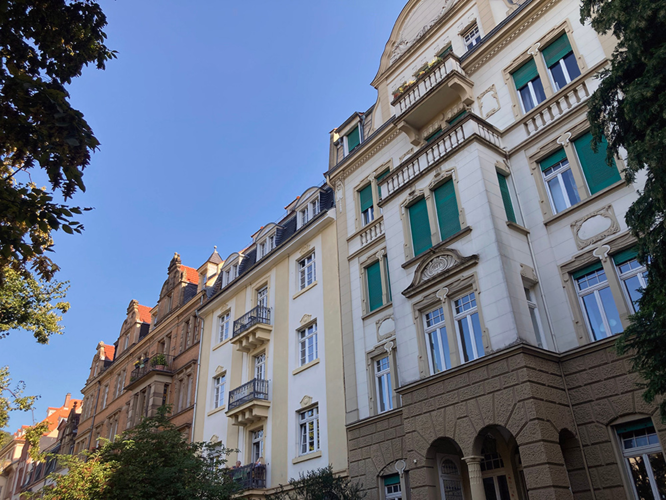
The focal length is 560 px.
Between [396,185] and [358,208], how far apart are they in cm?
406

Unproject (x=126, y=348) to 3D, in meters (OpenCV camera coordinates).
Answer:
(-15.05, 7.21, 40.56)

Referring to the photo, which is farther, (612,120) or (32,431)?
(32,431)

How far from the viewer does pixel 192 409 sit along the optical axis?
2794 cm

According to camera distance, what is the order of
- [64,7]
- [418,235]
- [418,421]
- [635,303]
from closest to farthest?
[64,7]
[635,303]
[418,421]
[418,235]

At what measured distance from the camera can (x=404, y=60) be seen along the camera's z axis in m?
22.3

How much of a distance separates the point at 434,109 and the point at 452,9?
14.5 ft

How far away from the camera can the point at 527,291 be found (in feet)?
46.3

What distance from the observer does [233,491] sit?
17391 mm

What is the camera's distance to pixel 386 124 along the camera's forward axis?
21172 millimetres

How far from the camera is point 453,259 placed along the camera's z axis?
48.5ft

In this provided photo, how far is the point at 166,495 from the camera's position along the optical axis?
17031mm

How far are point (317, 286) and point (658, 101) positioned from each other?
15636 mm

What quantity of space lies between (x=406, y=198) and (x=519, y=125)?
3917mm

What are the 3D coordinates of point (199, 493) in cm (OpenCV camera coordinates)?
(-409, 743, 1695)

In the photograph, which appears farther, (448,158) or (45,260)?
(448,158)

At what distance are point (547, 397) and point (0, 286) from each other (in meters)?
10.8

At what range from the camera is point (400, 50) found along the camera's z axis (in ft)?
75.2

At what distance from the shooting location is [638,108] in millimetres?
8883

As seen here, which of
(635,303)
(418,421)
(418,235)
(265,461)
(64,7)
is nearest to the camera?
(64,7)

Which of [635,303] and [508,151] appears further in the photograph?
[508,151]

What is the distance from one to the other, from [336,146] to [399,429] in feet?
43.2

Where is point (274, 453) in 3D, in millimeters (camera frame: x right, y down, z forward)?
(-2214, 7716, 21047)
